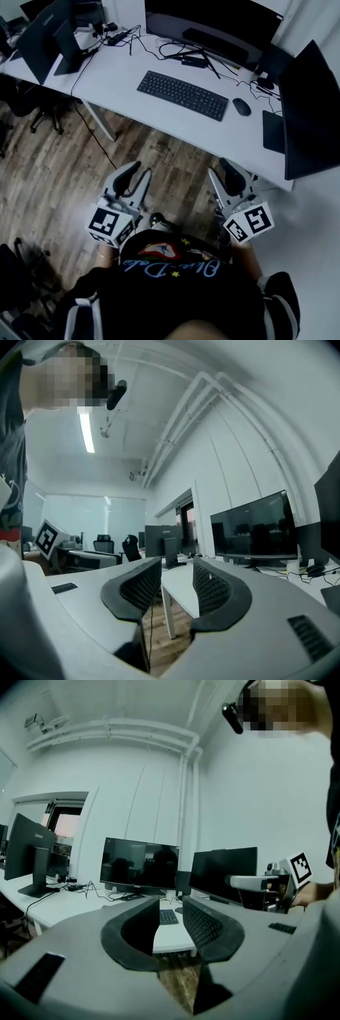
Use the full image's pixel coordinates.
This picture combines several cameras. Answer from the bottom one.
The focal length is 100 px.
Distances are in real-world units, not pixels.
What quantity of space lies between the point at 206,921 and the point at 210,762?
7.036 ft

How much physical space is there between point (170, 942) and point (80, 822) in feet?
4.26

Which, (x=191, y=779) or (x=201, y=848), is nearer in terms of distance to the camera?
(x=201, y=848)

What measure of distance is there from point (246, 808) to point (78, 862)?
5.673ft

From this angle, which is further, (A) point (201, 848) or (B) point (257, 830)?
(A) point (201, 848)

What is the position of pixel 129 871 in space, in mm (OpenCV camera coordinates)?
(-319, 169, 741)

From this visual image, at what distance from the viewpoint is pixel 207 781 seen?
4.498ft

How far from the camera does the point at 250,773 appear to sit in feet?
2.20

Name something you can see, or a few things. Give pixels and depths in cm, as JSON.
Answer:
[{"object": "keyboard", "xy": [167, 917], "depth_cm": 49.0}]

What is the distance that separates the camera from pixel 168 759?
1268mm

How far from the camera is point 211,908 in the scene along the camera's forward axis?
7.6cm

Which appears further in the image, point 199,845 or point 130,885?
point 199,845

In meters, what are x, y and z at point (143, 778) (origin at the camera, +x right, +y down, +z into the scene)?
(-0.352, -0.933, 1.121)

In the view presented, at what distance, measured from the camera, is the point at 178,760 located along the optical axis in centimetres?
130.9

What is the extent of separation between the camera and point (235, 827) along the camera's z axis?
2.831 feet

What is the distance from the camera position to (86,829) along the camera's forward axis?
89.0cm

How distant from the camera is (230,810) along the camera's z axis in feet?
3.04
